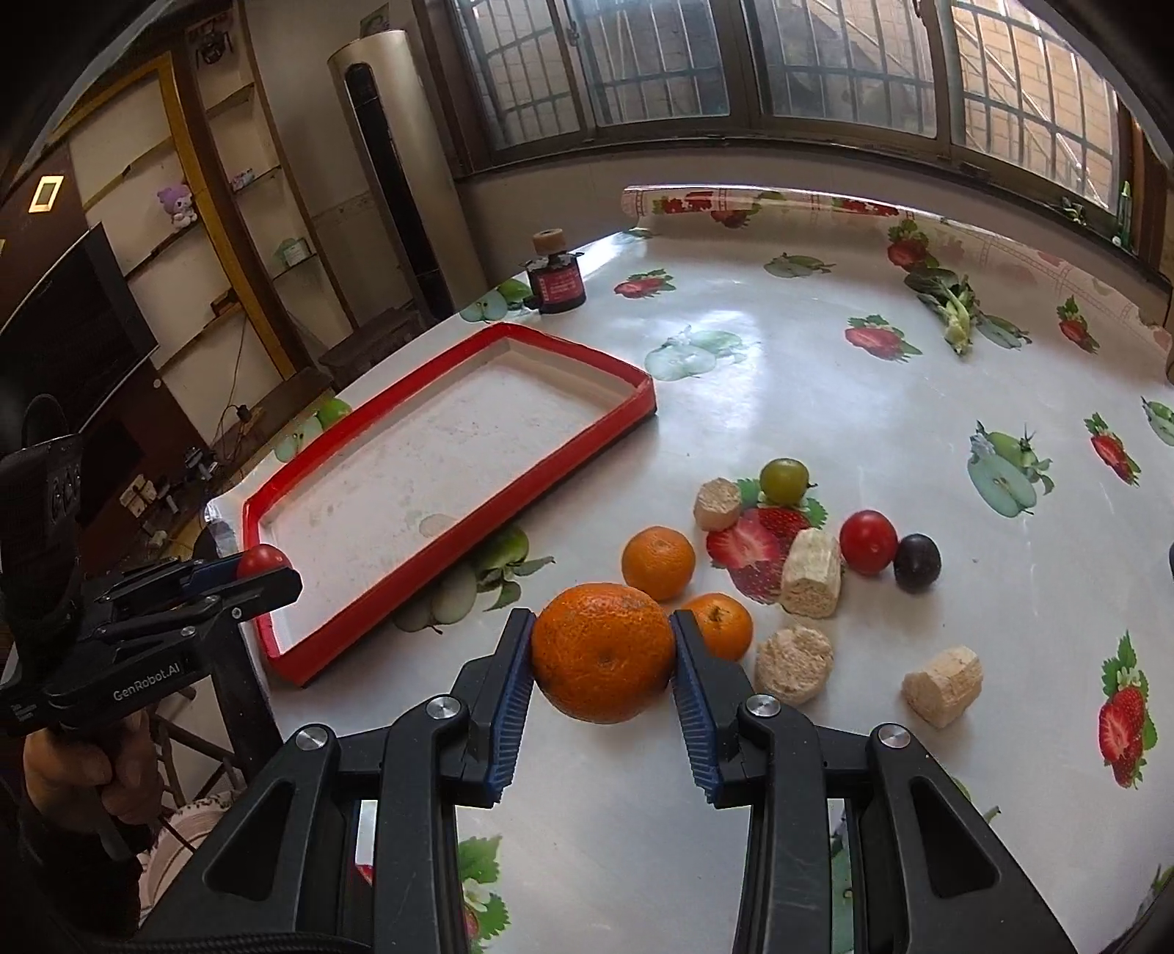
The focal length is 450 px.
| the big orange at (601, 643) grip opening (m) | 0.03 |
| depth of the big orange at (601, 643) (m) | 0.10 |
